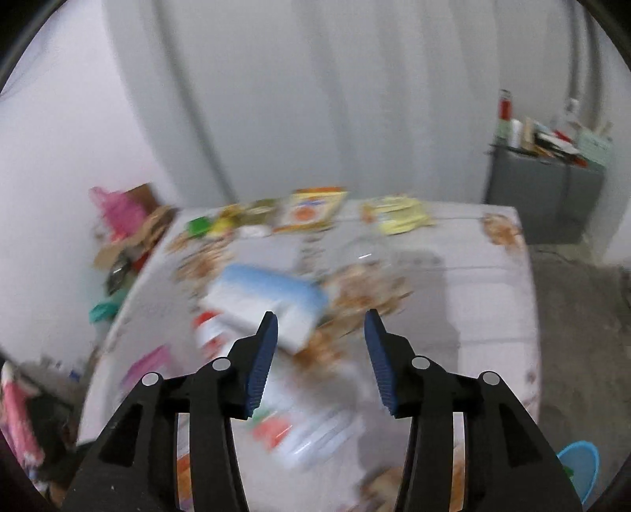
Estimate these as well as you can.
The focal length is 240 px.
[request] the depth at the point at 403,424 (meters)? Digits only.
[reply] 0.161
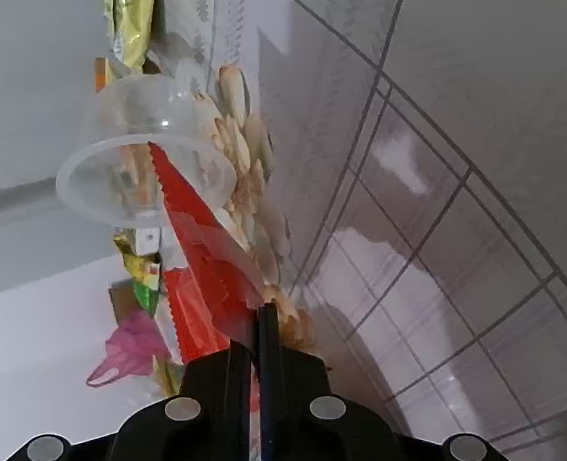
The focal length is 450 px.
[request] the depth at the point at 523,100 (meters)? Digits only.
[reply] 0.062
